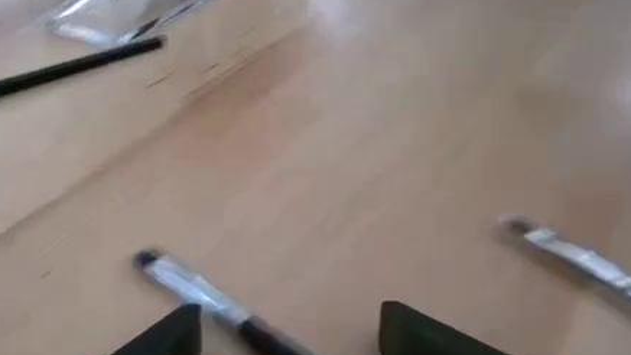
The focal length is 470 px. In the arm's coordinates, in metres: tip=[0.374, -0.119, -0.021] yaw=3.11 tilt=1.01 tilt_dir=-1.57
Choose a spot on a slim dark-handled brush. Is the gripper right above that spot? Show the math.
Slim dark-handled brush: at (262, 336)
Going straight down, the gripper lands at: (293, 329)
Gap right in the picture ~ -0.007 m
Gap up in the picture ~ -0.002 m
Picture right, in the arm's axes = (cos(yaw), sin(yaw)) = (cos(3.11), sin(3.11)) = (-1.000, 0.032)
Picture up, in the arm's axes = (-sin(yaw), cos(yaw)) = (-0.032, -1.000)
Move = gap right * picture right + gap up * picture up = -0.007 * (-1.000, 0.032) + (-0.002) * (-0.032, -1.000) = (0.007, 0.002) m
New position = tip + move = (0.374, -0.119) + (0.007, 0.002) = (0.381, -0.117) m
Length of the move = sqrt(0.007**2 + 0.002**2) = 0.007 m
Lined up (within 0.02 m)? 0.007 < 0.02, so yes
